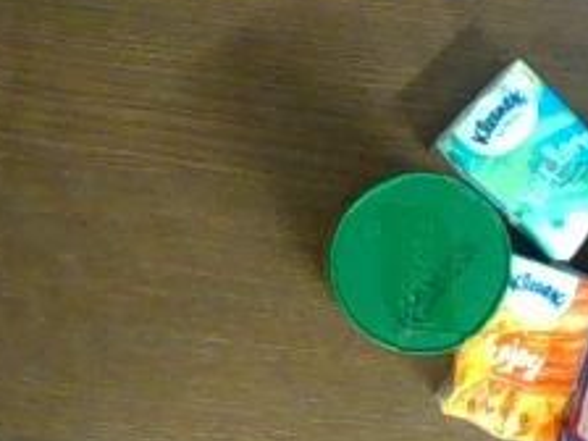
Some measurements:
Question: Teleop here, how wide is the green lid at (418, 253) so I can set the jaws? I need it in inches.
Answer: 2.5 in

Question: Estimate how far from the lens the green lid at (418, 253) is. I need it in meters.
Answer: 0.310 m

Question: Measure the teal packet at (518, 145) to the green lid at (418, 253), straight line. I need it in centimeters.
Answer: 8.4 cm

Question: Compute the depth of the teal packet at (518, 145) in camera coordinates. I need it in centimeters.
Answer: 36.0 cm

